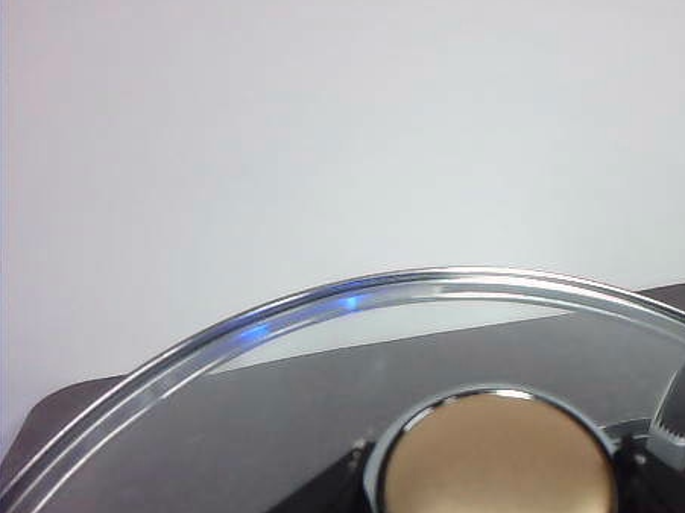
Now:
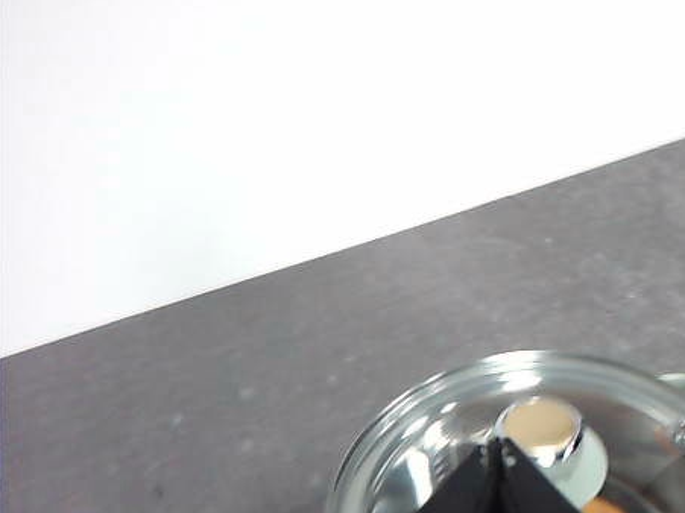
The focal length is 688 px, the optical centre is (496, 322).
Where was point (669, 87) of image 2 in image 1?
out of view
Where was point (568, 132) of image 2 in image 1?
out of view
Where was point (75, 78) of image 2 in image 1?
[353, 145]
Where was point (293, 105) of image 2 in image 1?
[512, 185]
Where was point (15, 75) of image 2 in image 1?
[311, 138]
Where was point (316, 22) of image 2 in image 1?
[544, 119]
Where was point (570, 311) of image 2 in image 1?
out of view
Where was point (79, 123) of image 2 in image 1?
[348, 181]
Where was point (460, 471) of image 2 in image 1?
on the gripper
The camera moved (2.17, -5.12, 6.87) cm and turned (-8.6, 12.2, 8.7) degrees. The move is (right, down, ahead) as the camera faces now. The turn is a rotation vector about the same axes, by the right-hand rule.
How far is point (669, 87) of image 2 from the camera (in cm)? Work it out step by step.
Match in image 1: out of view, so can't triangulate
Estimated depth ≈ 96.8 cm
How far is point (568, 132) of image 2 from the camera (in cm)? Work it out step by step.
Match in image 1: out of view, so can't triangulate
Estimated depth ≈ 92.7 cm
